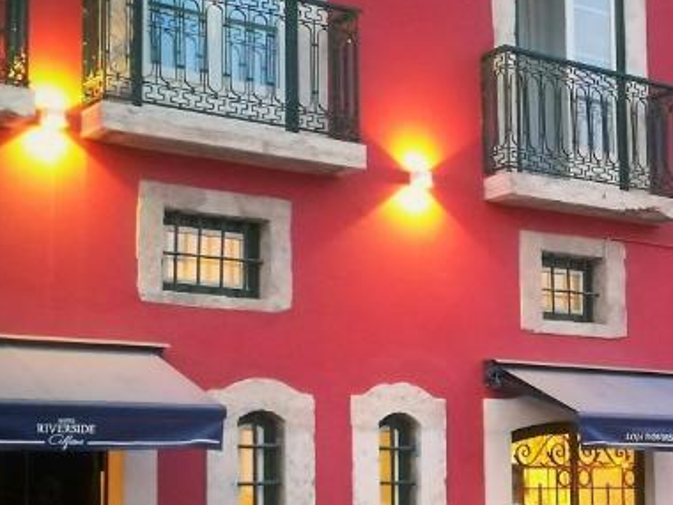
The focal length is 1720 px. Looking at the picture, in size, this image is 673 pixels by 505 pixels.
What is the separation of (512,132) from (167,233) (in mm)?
3001

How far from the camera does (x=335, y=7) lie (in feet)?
40.8

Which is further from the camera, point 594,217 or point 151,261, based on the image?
point 594,217

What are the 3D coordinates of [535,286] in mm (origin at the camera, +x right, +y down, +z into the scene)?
(1567, 266, 13544)

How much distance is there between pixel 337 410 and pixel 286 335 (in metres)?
0.67

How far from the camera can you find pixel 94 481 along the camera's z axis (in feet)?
38.4

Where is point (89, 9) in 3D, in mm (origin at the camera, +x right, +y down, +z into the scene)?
(-1591, -1579, 11529)

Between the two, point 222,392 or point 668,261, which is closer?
point 222,392

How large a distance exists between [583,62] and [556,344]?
2344 millimetres

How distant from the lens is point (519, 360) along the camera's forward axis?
13404 millimetres

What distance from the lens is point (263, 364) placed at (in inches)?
474

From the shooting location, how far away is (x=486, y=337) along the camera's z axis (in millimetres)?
13235

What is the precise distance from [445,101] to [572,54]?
1555 millimetres

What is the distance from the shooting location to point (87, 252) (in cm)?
1140

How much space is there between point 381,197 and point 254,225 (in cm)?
105

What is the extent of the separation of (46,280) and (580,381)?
432cm

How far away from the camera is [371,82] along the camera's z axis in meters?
12.8

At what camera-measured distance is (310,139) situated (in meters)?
12.0

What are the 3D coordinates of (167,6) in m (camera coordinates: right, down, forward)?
(-1.12, -1.65, 11.77)

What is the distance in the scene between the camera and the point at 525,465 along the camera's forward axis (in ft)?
44.4
